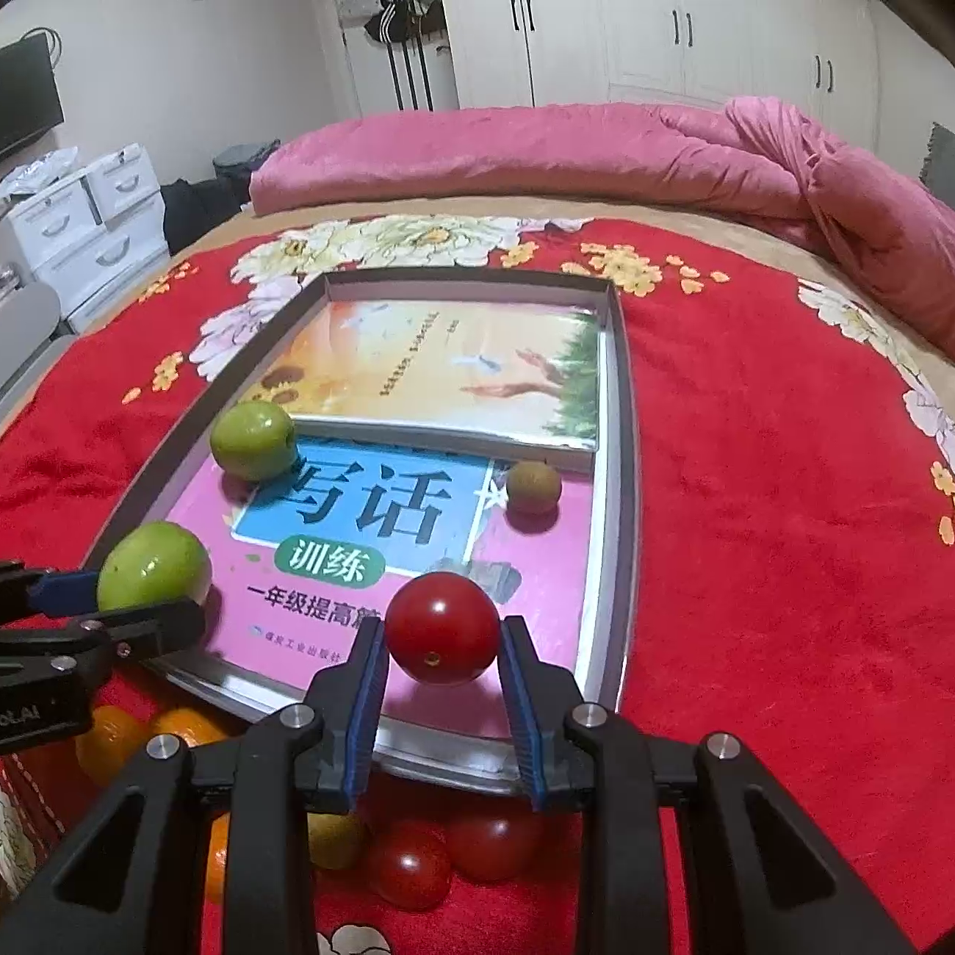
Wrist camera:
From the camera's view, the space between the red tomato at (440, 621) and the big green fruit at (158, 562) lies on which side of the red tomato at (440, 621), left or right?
Left.
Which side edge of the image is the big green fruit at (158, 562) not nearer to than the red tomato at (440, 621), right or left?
Right.
